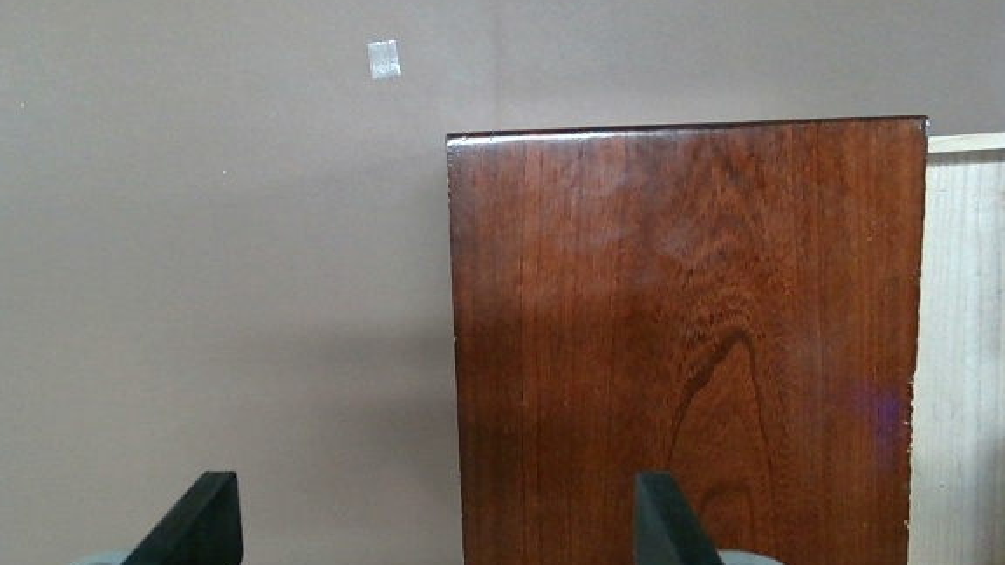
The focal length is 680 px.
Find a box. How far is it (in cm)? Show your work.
Pixel: (681, 375)
Edges: (458, 406), (910, 388)
Span in the image = √((910 − 458)² + (406 − 388)²) = 452 px
Actual span ≈ 25.2 cm
Depth = focal length × actual span / span in the image = 680 × 25.2 / 452 = 37.9 cm
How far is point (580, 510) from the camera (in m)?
0.389
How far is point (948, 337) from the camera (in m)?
0.466
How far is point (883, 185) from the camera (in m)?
0.360
